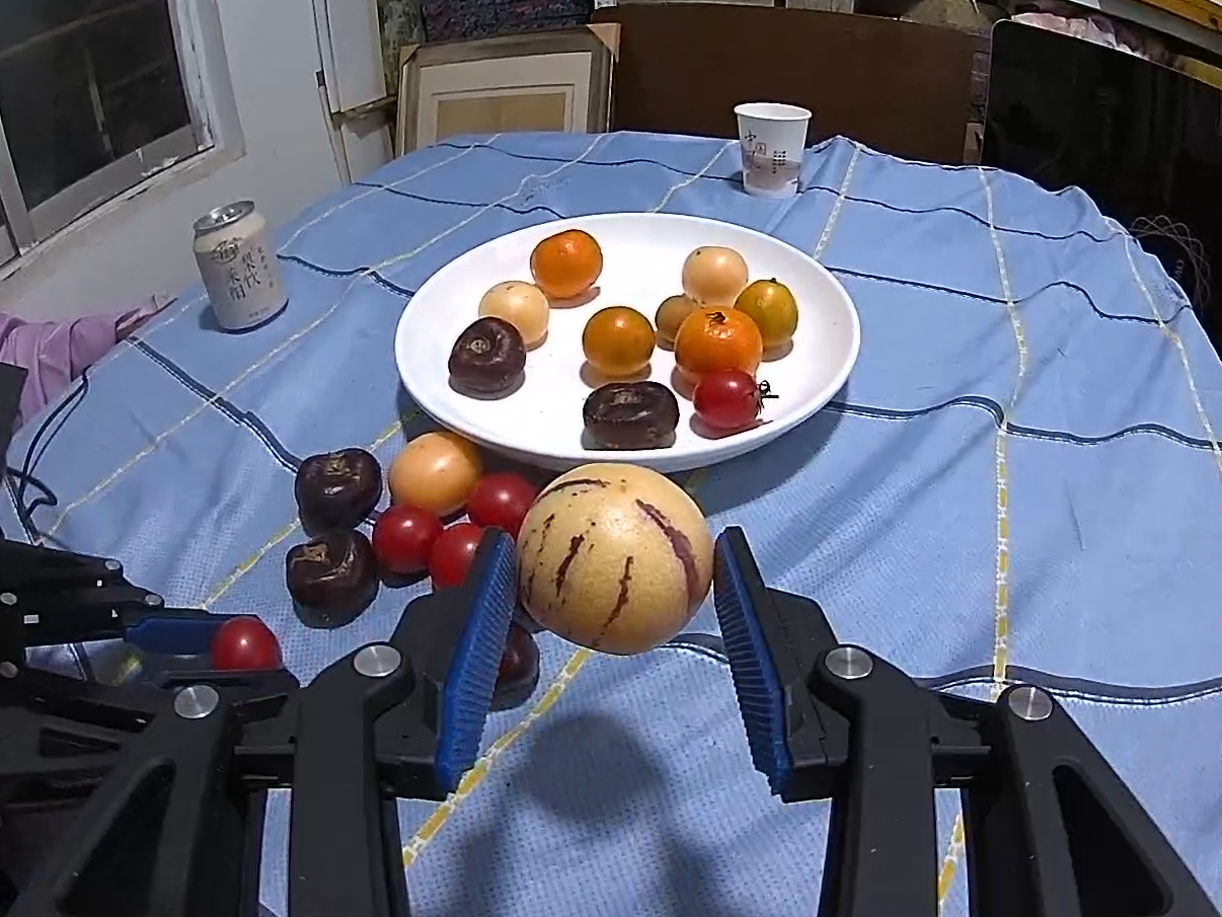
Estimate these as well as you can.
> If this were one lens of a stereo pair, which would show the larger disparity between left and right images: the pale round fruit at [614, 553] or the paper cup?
the pale round fruit
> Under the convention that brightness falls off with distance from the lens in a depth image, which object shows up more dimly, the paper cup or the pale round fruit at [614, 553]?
the paper cup
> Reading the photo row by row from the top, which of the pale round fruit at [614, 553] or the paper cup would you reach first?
the paper cup
